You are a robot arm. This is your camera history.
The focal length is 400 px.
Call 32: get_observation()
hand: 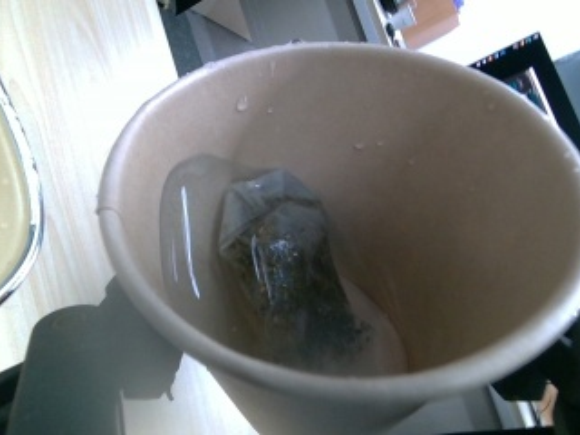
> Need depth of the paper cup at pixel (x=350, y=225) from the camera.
139 mm.
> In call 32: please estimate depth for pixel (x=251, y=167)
Somewhere near 114 mm.
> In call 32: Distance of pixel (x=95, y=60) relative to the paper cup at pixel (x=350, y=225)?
310 mm
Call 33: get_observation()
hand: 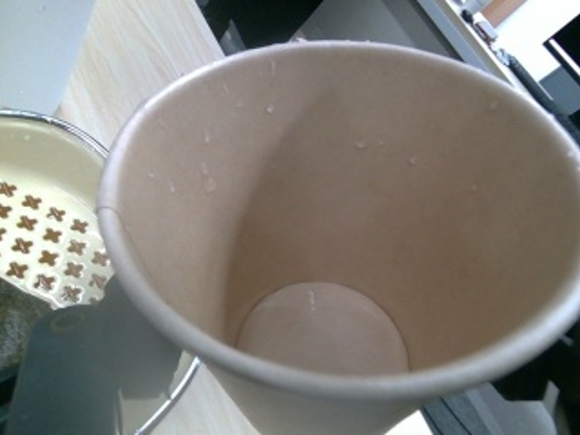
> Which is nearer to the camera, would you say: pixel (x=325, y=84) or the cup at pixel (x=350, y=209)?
Pixel (x=325, y=84).
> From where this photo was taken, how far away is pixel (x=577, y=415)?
It's roughly 65 mm from the lens.
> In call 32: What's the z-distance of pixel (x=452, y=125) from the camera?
It's about 94 mm away.
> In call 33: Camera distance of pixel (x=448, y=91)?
I'd estimate 90 mm.
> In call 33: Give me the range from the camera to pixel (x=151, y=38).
The depth is 449 mm.
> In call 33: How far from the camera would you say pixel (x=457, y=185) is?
Pixel (x=457, y=185) sits about 96 mm away.
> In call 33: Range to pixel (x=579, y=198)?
It's about 67 mm away.
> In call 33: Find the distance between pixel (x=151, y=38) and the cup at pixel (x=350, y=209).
Straight line: 420 mm.
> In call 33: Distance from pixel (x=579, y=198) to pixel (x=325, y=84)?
They're about 59 mm apart.
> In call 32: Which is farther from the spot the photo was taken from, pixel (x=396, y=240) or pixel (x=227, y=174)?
Pixel (x=396, y=240) is deeper.
